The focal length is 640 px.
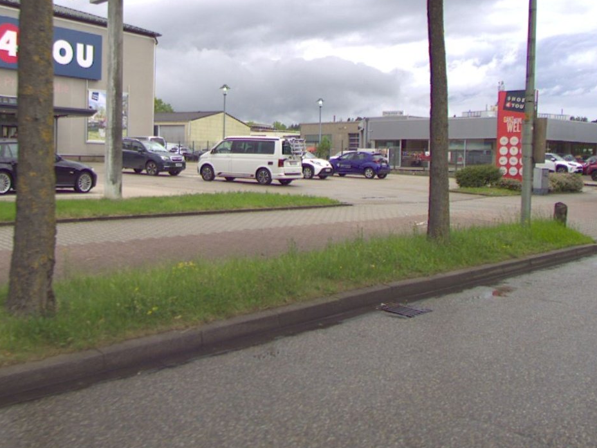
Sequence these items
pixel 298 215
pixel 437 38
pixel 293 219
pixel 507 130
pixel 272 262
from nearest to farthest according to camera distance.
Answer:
pixel 272 262 < pixel 437 38 < pixel 293 219 < pixel 298 215 < pixel 507 130

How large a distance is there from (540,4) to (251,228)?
280 inches

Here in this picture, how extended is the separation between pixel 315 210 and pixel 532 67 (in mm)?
5636

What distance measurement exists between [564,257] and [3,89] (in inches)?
1464

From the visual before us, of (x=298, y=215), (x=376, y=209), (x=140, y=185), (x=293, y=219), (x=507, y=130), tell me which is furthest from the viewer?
(x=507, y=130)

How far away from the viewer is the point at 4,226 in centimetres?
1030

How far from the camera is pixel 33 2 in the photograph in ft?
15.8

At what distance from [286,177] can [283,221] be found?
13314 millimetres

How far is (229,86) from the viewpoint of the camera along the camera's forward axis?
3303 centimetres

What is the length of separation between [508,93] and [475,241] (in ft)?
70.5

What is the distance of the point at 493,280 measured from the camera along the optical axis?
31.4ft

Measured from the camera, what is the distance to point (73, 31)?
1686 inches

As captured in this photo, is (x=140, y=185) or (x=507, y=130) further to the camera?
(x=507, y=130)

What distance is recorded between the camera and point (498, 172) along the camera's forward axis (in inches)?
1131

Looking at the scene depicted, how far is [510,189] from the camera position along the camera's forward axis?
89.8ft

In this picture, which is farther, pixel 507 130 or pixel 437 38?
pixel 507 130

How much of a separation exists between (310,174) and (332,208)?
55.4 feet

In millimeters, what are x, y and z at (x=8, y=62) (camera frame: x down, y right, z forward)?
(-10106, -18917, 38768)

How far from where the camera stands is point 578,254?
40.5 feet

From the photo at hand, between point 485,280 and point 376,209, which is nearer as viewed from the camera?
point 485,280

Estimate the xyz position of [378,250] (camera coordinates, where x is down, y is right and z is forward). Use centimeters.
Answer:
(33, 105, 906)

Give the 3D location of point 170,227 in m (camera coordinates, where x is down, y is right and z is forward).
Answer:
(0.07, -2.36, 11.58)

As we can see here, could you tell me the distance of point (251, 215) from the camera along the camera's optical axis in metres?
14.1
